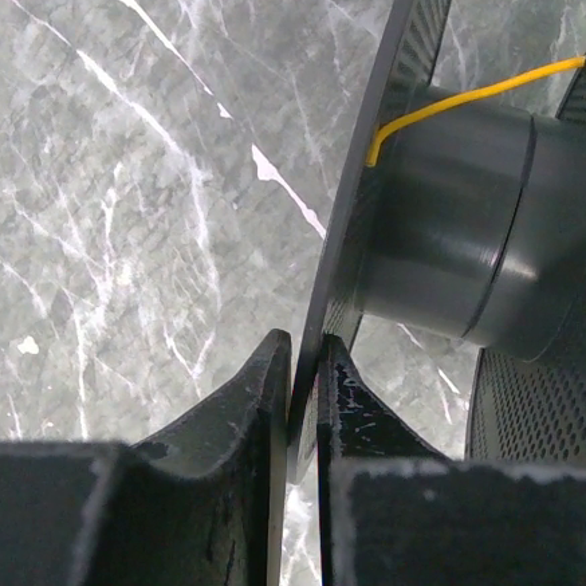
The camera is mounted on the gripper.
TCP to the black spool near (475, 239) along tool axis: 33 mm.
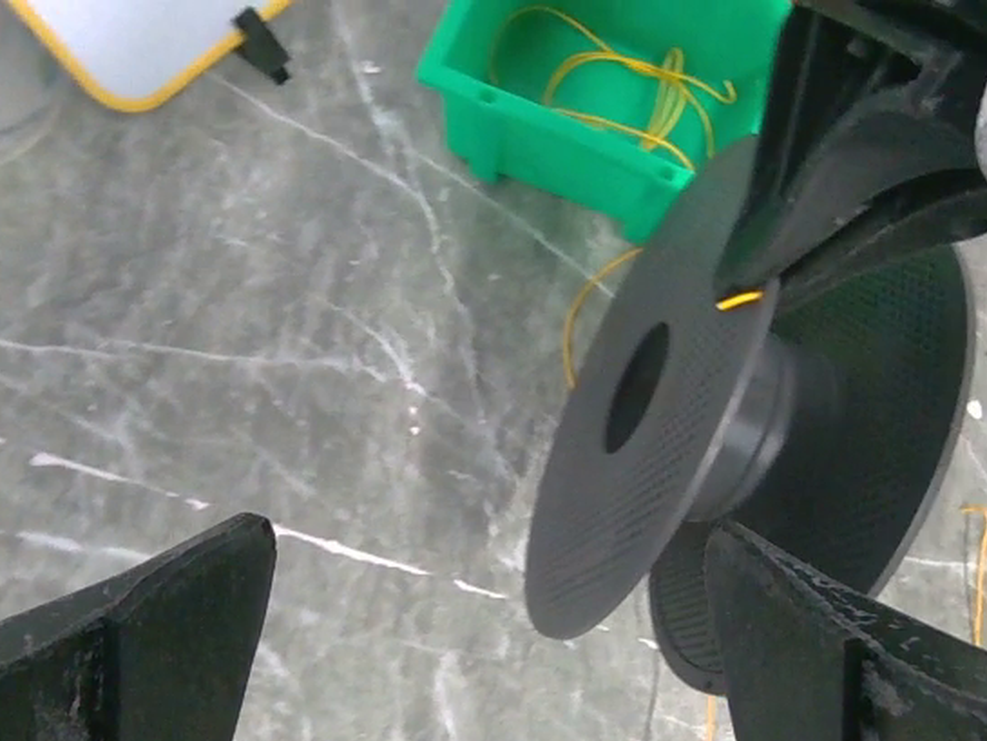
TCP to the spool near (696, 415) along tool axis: 66 mm.
